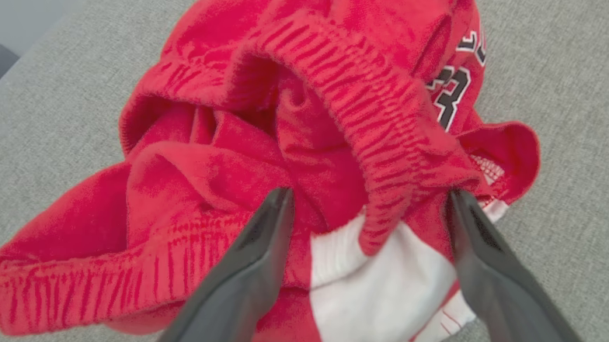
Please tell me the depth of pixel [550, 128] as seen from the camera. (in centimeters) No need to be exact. 16
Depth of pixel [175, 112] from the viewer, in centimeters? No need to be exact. 14
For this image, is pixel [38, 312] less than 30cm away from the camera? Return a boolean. True
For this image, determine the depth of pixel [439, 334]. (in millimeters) 132
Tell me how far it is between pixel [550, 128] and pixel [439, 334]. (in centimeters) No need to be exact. 11
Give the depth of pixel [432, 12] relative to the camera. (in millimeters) 104
